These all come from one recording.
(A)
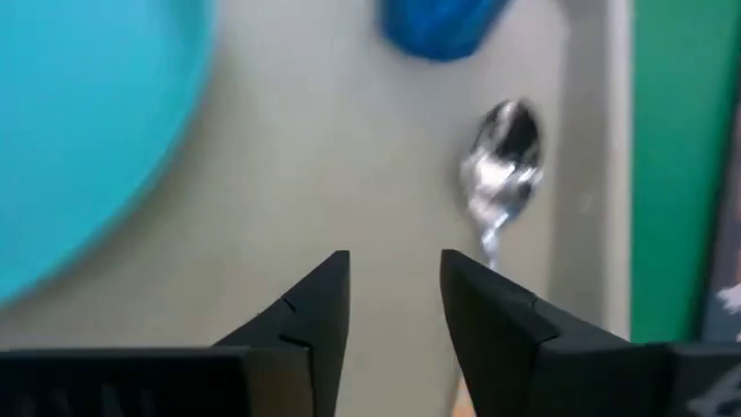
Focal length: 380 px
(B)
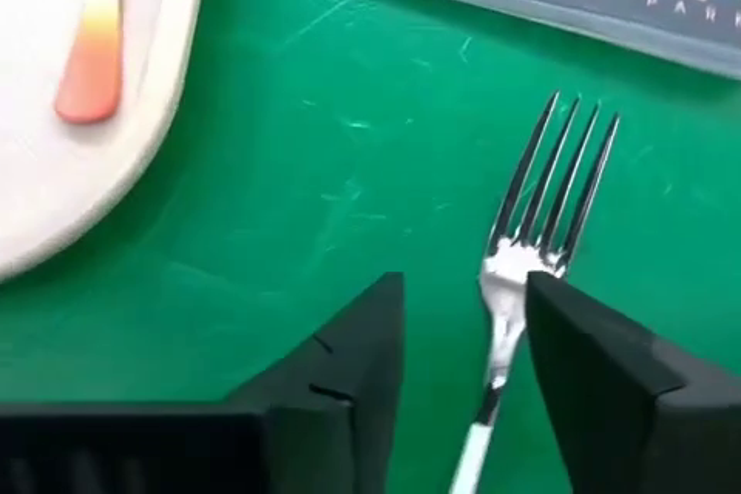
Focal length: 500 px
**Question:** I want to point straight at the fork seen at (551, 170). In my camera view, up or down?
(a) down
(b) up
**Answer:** b

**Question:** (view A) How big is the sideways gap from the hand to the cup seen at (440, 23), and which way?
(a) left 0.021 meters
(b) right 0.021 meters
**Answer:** b

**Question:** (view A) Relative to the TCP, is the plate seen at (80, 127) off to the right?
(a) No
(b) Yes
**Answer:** a

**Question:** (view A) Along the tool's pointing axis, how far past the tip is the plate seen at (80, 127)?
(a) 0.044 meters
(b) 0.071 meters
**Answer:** b

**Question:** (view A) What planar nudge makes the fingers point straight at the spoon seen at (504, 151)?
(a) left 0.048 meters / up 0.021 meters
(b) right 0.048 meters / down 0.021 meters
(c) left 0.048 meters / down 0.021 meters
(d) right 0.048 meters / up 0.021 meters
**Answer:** d

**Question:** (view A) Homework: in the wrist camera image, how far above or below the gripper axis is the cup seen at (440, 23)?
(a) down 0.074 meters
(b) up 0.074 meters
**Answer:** b

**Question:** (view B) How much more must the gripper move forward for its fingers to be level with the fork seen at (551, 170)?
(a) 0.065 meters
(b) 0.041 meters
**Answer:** a

